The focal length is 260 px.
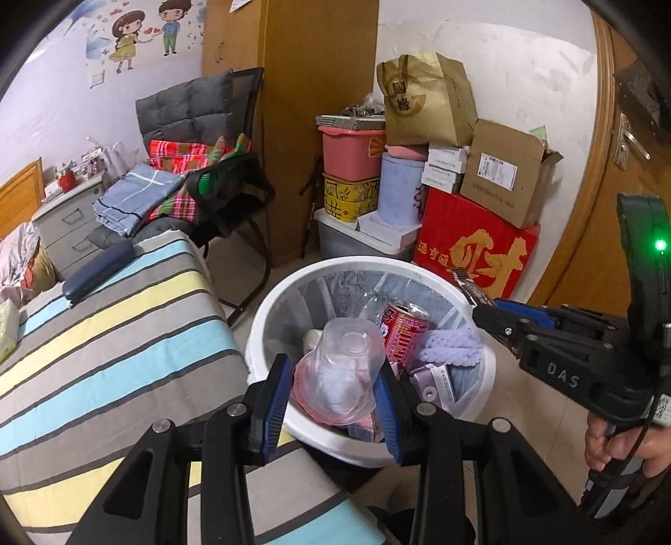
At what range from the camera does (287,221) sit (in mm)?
1042

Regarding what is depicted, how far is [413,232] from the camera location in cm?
87.1

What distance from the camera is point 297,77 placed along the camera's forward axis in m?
0.662

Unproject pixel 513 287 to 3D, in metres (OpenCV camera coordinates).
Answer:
(0.576, -0.017, 0.673)

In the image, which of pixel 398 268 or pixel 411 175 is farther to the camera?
pixel 411 175

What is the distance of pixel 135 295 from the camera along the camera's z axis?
0.257 meters

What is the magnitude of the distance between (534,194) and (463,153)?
0.243 metres

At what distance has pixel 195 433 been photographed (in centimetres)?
6.7

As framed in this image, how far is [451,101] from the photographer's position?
50.8cm

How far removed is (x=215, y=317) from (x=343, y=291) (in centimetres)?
16.5

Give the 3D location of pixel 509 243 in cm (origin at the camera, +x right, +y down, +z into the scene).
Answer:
(52.4, -14.7, 62.1)

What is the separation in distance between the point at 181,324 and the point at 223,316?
0.049 meters

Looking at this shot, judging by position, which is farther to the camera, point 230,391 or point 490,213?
point 490,213

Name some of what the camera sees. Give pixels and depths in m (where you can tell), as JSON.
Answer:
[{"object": "striped bed", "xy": [105, 335]}, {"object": "crumpled cup", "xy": [344, 369]}, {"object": "red can", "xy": [404, 335], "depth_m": 0.243}, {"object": "white bin", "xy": [268, 305], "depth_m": 0.250}]

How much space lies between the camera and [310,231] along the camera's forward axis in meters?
1.148

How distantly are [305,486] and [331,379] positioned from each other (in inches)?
3.64

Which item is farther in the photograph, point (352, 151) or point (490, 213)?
point (352, 151)

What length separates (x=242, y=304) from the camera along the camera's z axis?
95.2cm
